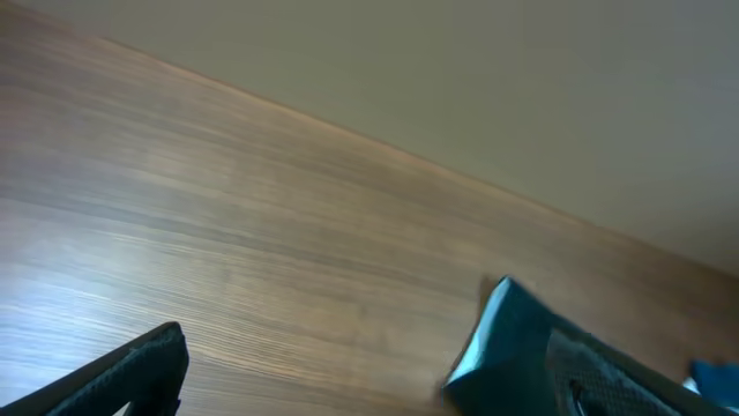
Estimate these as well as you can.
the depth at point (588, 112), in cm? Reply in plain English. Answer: From the lens, point (588, 112) is about 51.5 centimetres away.
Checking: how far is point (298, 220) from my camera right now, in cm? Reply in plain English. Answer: Looking through the camera, point (298, 220) is about 50.4 centimetres away.
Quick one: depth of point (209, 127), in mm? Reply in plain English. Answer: Point (209, 127) lies at roughly 526 millimetres from the camera.
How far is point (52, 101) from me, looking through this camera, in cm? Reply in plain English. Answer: The camera sees point (52, 101) at a depth of 46.5 centimetres.
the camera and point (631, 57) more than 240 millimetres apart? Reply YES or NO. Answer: YES
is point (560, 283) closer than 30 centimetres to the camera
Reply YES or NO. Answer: NO
